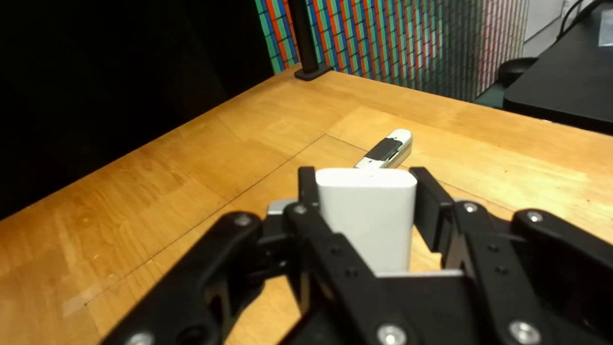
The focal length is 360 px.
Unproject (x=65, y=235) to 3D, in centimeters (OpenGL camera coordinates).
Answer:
(-26.7, -7.0, -39.9)

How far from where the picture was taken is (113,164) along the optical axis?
50.2 centimetres

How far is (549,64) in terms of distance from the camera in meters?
0.46

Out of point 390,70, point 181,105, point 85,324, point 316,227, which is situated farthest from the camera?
point 390,70

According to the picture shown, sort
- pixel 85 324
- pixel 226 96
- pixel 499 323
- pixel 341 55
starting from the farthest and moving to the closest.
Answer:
1. pixel 341 55
2. pixel 226 96
3. pixel 85 324
4. pixel 499 323

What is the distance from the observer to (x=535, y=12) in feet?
5.53

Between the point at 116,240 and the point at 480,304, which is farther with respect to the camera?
the point at 116,240

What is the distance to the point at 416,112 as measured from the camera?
1.472 ft

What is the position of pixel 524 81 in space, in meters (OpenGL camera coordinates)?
(0.271, 0.113, -0.444)

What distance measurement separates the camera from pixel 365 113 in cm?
47.4

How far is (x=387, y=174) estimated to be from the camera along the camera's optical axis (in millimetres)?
155

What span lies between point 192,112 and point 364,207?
19.33 inches

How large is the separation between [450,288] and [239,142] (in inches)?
16.39

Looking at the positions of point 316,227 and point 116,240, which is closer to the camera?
point 316,227

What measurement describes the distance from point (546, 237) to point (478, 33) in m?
1.47

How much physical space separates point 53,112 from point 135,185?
0.458 feet

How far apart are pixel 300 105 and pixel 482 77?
4.133 feet

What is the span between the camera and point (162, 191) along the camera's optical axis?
1.399 feet

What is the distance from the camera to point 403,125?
43.3 cm

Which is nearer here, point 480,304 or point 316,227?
point 480,304

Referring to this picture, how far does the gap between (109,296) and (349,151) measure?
11.00 inches

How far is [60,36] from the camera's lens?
431 mm

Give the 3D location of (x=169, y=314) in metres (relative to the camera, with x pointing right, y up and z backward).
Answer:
(-0.030, -0.031, -0.079)
